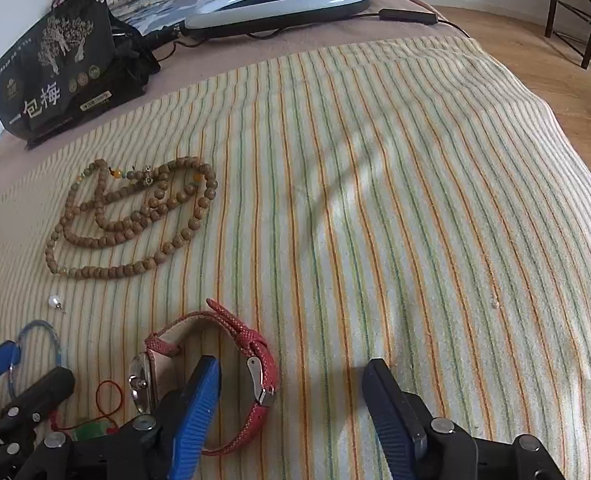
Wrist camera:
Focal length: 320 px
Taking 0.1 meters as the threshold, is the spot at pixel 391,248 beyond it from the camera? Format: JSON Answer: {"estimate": true}
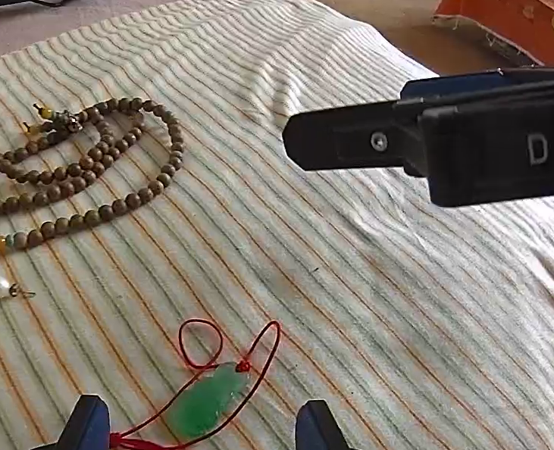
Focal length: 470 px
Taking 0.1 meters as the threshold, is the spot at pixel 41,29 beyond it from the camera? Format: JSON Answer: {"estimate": true}
